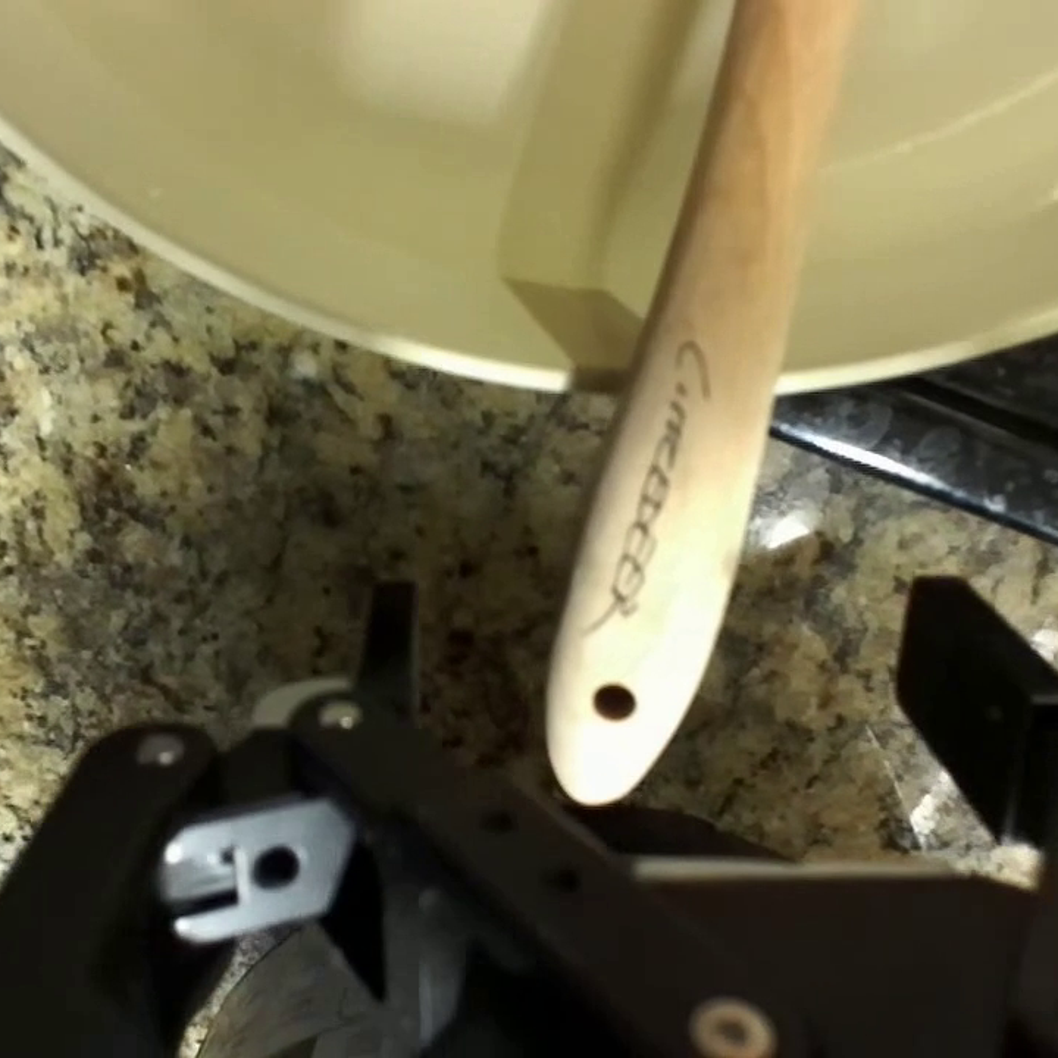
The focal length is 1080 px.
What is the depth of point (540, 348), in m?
0.164
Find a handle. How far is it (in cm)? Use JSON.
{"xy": [664, 526], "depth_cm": 14.3}
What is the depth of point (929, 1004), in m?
0.082
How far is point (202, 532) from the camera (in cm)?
31.5
